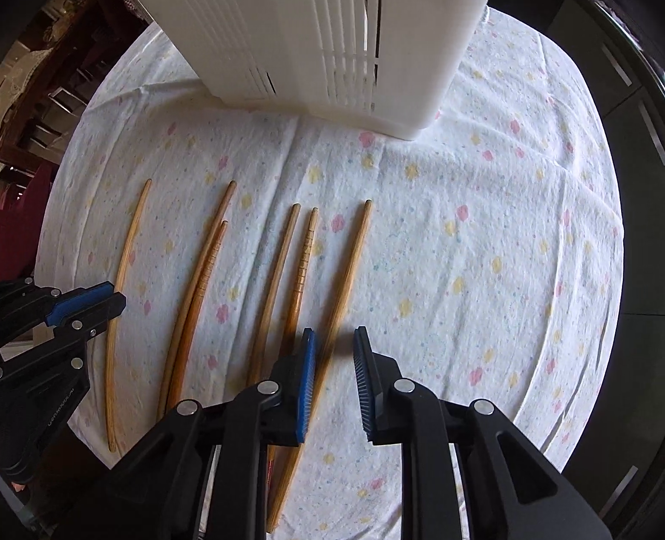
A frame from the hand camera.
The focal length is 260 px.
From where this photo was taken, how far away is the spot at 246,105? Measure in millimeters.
136 mm.
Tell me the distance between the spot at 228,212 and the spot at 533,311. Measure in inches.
About 7.4 in apart.
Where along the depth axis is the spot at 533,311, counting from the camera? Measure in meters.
About 0.121 m.
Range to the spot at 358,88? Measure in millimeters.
98 mm, roughly.
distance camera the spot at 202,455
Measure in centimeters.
6.0 cm.
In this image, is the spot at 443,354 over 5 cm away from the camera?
Yep.
